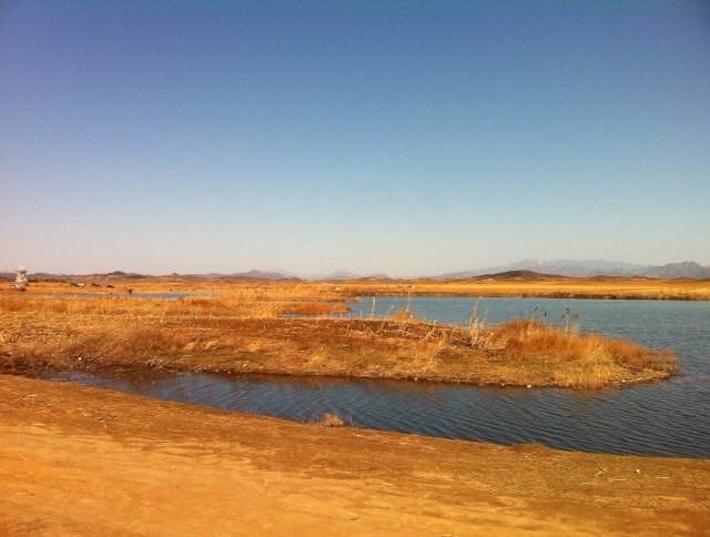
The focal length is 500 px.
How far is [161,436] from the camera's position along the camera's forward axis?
10273 mm

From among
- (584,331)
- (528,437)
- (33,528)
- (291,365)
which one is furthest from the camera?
(584,331)

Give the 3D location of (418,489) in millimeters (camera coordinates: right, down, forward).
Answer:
(983, 3410, 7750)

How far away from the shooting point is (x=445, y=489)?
779 cm

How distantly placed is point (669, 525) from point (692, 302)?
66.5 m

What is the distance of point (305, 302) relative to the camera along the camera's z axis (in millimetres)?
56344

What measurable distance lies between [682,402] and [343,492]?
1489 centimetres

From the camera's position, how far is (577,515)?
22.9 ft

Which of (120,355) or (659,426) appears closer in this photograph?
(659,426)

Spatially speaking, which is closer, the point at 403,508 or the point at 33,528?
the point at 33,528

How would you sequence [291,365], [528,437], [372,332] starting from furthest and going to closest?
[372,332] > [291,365] > [528,437]

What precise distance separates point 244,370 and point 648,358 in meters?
18.3

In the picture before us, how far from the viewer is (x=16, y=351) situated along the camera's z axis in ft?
78.6

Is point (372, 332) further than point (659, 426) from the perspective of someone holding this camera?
Yes

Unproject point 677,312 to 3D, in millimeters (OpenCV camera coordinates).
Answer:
(30877, 4198, 48188)

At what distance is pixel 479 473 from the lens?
875 centimetres

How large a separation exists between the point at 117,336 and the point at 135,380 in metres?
5.77

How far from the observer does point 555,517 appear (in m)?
6.86

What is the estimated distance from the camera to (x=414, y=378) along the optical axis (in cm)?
2039

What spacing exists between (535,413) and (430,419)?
351 centimetres

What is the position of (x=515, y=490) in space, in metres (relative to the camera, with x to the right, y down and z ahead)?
(2.51, 3.48, 7.88)

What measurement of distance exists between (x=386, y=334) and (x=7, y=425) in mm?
19797

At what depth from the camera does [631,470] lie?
364 inches
